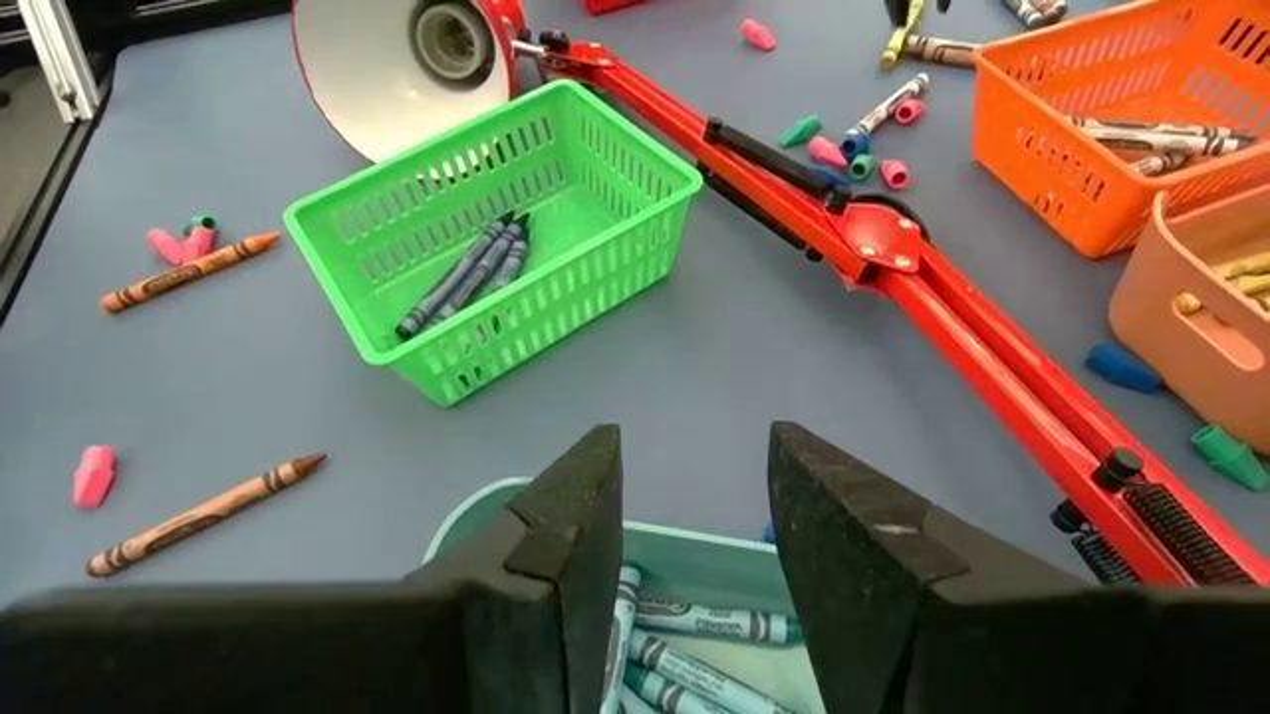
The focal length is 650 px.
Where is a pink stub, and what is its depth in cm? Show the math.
Location: (94, 473)
Edge pixels: (94, 445), (94, 508)
Apparent size = 508 - 445 = 63 px
Actual size: about 2.7 cm
Distance = focal length * actual size / apparent size = 650 * 2.7 / 63 = 27.9 cm
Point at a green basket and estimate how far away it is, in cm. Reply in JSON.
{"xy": [552, 159], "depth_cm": 34.1}
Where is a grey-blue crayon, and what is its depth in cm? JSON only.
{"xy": [483, 244], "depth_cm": 32.4}
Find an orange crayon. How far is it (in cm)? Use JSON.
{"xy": [288, 475], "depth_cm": 25.9}
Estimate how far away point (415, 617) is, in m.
0.04
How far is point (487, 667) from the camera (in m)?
0.04
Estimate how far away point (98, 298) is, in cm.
34.3
